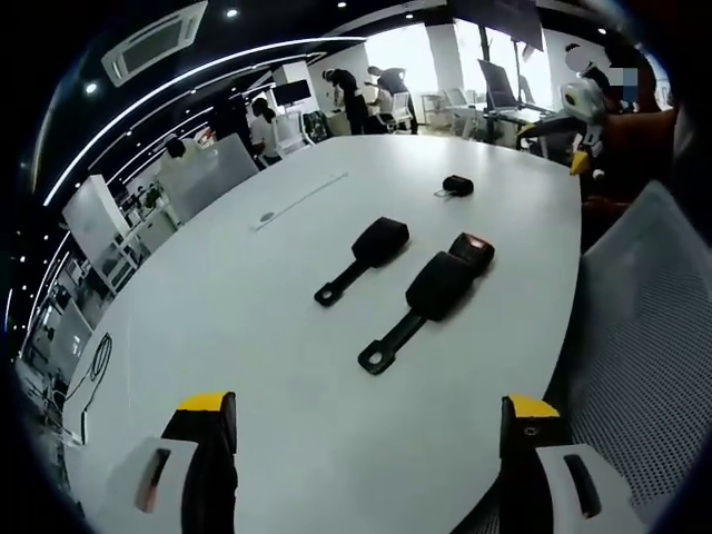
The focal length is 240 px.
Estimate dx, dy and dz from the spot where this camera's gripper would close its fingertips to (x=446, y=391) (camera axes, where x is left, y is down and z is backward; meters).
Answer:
(-0.070, 0.041, -0.078)

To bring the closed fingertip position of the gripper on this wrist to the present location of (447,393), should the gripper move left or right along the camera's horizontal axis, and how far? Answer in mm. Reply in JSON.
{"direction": "right", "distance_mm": 71}

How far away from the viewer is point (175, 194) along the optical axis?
29.29 inches

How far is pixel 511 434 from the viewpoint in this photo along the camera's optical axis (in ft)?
0.204

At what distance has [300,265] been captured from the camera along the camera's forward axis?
14.03 inches

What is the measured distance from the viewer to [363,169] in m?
0.581

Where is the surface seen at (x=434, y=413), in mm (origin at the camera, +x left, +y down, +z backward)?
(-60, 116, -182)

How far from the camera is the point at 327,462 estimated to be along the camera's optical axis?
6.57 inches

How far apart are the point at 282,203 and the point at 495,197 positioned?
49.1 cm

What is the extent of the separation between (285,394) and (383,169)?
54.3 cm

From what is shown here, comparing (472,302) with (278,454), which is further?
(472,302)

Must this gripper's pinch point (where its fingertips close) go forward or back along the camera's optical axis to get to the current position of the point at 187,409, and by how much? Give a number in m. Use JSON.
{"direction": "back", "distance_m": 0.047}

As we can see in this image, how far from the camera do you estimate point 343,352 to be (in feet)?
0.801

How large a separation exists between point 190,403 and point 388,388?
0.568ft

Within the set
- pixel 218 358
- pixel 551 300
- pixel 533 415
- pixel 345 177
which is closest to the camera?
pixel 533 415

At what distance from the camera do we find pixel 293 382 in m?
0.230

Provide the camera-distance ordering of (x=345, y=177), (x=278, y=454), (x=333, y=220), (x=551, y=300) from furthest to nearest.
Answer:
(x=345, y=177) > (x=333, y=220) > (x=551, y=300) > (x=278, y=454)

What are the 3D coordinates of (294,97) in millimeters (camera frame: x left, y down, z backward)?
(1144, -2940, -2736)

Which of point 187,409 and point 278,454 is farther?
point 278,454

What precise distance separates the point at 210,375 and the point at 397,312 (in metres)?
0.262

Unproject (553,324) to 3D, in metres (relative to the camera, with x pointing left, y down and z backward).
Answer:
(-0.211, 0.046, -0.202)

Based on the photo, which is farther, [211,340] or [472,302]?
[211,340]

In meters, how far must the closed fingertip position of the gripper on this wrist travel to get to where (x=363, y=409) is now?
0.101

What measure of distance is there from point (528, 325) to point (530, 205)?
27.4 cm

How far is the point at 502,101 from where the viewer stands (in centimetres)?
68.2

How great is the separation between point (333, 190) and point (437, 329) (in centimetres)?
41.9

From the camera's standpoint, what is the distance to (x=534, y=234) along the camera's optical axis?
0.300 meters
